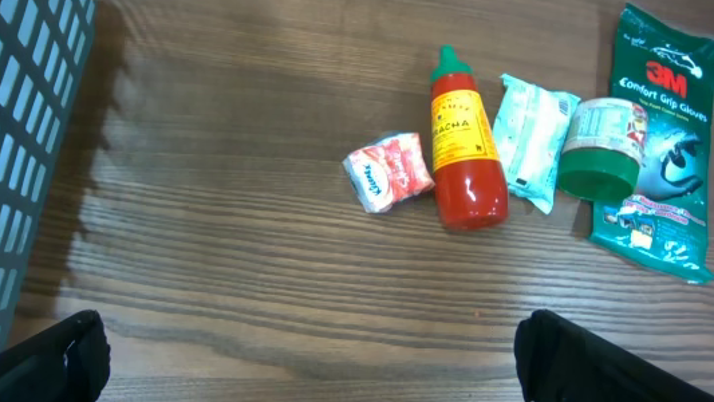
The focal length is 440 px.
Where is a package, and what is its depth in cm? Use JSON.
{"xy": [536, 110], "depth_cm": 42.8}
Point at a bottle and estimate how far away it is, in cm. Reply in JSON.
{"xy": [468, 166], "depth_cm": 37.0}
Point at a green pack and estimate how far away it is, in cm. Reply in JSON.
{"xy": [649, 227], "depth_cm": 43.5}
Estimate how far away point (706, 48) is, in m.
0.51
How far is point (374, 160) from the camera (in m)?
0.38
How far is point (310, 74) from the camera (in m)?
0.42
